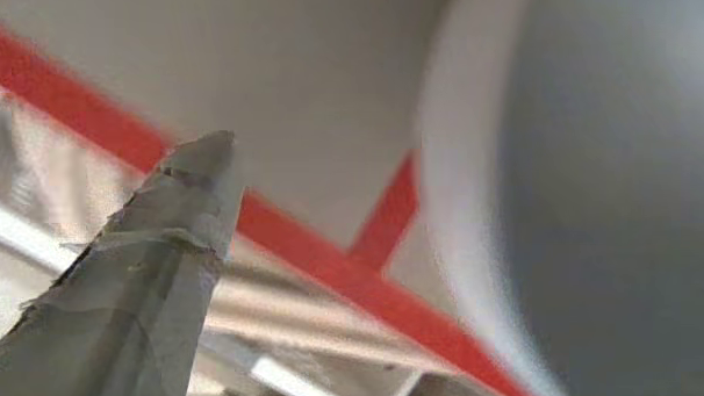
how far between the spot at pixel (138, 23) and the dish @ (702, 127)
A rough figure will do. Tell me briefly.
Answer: Around 0.13m, point to point.
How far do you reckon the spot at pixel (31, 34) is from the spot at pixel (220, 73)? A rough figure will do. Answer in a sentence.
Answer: They're about 0.03m apart.
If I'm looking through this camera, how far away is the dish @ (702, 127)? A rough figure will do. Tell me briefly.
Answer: 0.17m, roughly.
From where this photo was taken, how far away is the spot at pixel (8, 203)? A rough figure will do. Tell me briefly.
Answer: Somewhere near 0.35m.
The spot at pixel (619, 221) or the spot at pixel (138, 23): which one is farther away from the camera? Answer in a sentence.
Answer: The spot at pixel (619, 221) sits farther back.
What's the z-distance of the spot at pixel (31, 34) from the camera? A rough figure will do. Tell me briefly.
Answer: 0.14m, roughly.
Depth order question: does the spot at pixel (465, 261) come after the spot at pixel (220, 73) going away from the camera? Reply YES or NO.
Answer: NO
